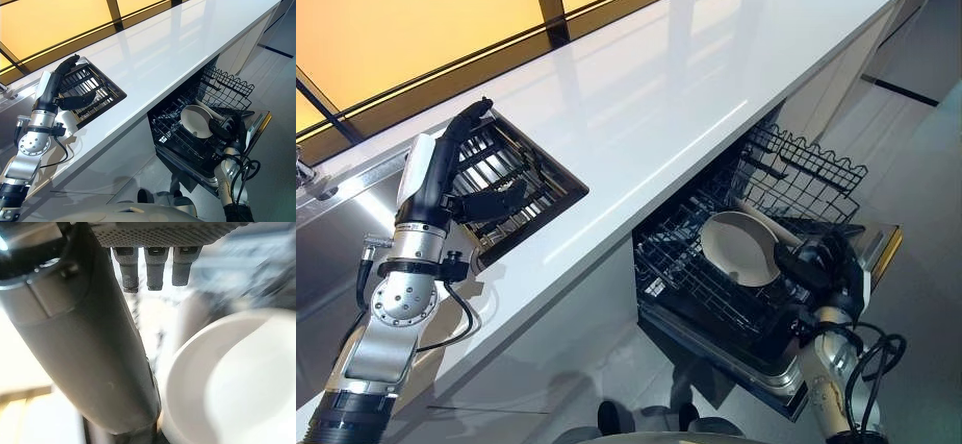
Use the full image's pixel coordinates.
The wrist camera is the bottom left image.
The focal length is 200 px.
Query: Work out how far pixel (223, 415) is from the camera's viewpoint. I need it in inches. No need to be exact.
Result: 11 inches.
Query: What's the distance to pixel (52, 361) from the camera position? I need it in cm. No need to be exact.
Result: 6 centimetres.
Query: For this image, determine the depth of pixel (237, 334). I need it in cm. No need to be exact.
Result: 25 centimetres.
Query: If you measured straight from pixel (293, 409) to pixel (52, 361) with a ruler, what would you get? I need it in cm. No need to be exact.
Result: 29 centimetres.
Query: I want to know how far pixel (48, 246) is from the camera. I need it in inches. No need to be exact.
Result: 2 inches.
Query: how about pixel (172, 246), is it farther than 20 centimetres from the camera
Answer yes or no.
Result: No.
